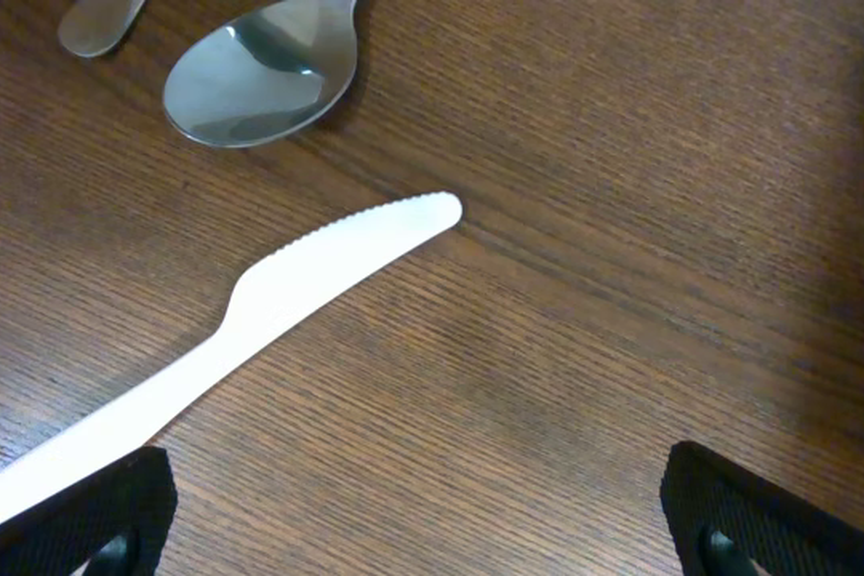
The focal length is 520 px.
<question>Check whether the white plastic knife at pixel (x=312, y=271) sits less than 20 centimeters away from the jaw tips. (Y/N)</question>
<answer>Y</answer>
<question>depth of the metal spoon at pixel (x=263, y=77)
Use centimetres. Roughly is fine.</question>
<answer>15 centimeters</answer>
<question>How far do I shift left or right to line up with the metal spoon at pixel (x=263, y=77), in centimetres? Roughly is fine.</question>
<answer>left by 5 centimeters</answer>
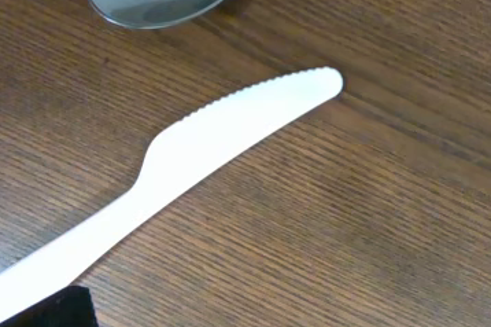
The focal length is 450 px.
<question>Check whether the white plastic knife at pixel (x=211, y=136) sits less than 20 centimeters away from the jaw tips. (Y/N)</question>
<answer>Y</answer>
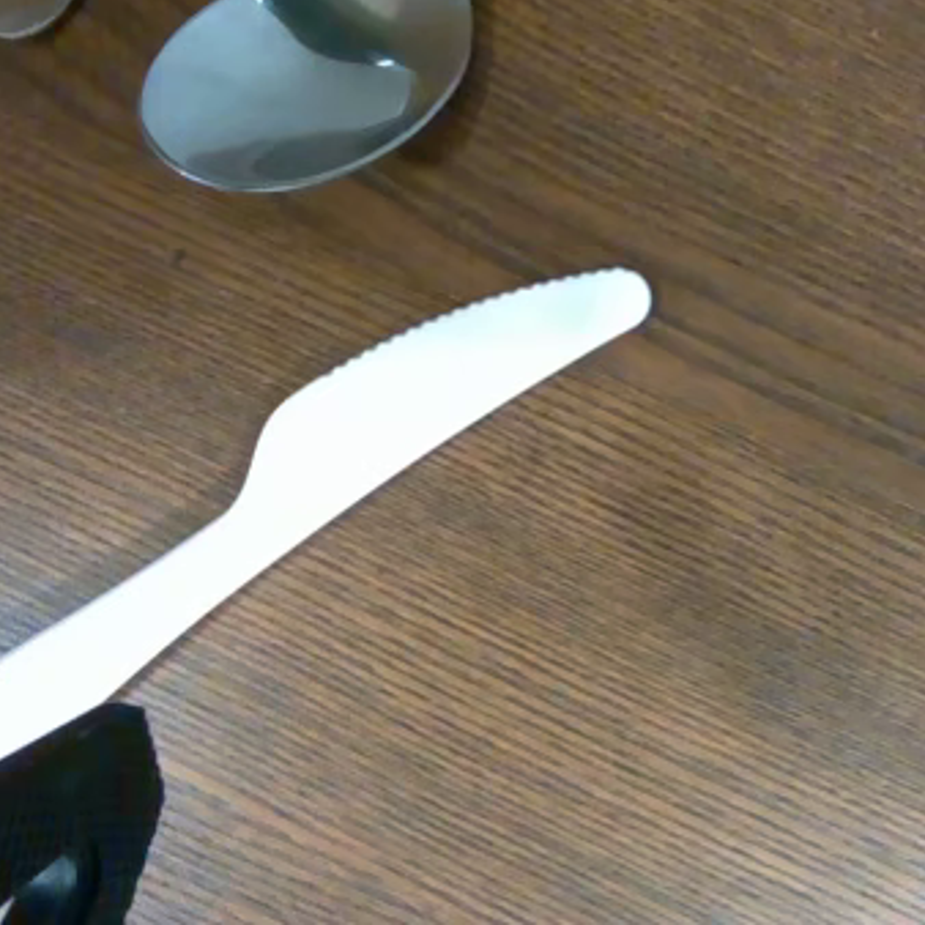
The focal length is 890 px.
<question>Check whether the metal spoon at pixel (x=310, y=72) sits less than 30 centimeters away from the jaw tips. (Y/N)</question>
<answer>Y</answer>
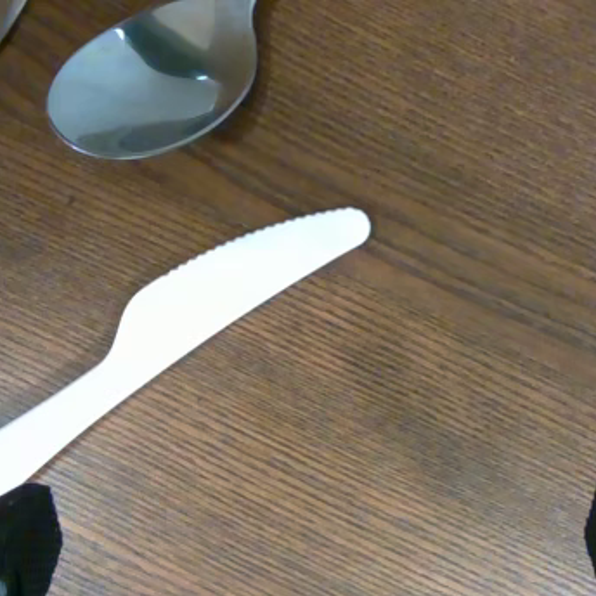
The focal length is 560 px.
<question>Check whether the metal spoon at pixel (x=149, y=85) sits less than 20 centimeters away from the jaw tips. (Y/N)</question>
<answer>Y</answer>
